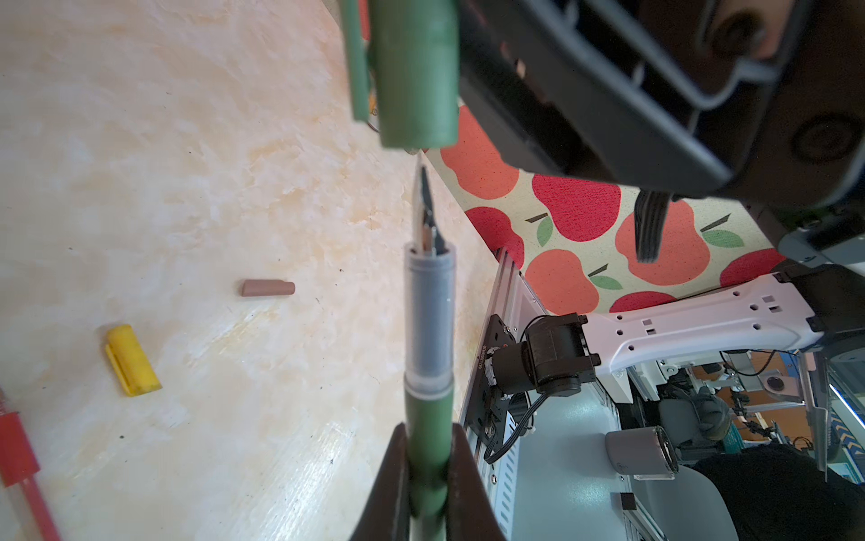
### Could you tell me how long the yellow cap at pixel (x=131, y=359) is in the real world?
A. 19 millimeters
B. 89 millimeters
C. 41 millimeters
C. 41 millimeters

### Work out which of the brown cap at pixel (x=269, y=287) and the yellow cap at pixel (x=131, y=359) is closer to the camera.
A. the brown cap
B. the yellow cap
B. the yellow cap

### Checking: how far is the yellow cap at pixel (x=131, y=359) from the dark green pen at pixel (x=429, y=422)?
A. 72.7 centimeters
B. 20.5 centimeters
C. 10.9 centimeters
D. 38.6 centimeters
B. 20.5 centimeters

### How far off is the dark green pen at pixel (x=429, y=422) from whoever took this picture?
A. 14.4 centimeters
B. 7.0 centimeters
B. 7.0 centimeters

